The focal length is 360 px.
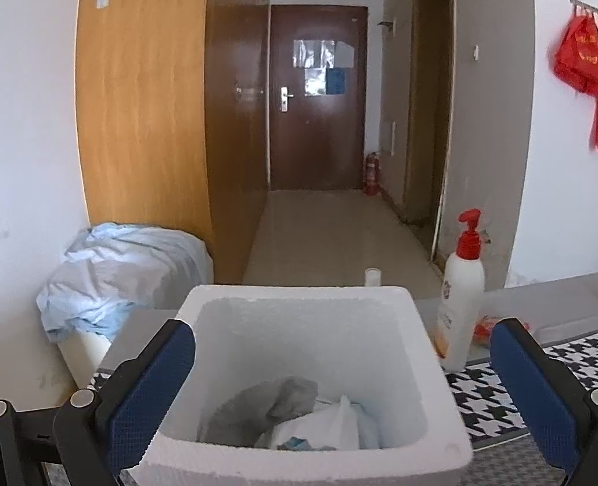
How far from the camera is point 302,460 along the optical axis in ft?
0.47

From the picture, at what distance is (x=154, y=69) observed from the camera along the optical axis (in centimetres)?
115.8

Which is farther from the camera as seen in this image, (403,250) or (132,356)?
(403,250)

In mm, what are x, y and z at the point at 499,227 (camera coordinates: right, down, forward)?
(906, -58, 1445)

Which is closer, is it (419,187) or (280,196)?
(419,187)

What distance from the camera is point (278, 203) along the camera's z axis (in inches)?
137.89

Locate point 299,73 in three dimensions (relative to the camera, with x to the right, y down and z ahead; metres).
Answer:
(-0.029, -1.752, 3.423)

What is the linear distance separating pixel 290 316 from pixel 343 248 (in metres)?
2.26

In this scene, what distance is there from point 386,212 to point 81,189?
257.3 cm

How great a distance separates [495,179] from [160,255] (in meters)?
1.46

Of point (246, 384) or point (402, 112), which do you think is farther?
point (402, 112)

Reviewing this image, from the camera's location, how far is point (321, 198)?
3630 mm

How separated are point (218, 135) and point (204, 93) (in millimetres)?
297

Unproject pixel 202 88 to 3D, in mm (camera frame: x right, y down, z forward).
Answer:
(-369, -557, 1196)

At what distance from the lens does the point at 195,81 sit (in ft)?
3.88

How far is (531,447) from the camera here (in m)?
0.26

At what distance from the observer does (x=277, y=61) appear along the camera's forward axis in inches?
132.78

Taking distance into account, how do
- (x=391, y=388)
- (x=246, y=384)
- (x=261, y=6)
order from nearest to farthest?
(x=391, y=388)
(x=246, y=384)
(x=261, y=6)

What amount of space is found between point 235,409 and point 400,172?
294.4 centimetres

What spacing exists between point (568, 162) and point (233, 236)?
166.2 centimetres

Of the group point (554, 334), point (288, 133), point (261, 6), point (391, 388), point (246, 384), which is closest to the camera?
point (391, 388)

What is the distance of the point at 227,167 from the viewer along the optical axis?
5.655ft

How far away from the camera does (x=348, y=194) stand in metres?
3.72
